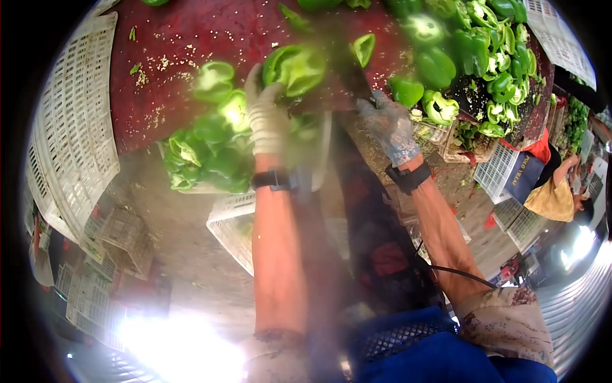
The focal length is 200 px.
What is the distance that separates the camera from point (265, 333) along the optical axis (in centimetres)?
17.0

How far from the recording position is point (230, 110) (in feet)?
1.040

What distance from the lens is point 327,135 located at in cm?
47.2

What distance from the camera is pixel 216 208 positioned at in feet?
2.265

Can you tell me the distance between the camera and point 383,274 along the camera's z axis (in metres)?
0.352

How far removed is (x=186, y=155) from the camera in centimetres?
36.5

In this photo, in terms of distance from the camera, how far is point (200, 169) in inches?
17.11

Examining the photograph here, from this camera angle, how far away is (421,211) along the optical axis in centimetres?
28.1
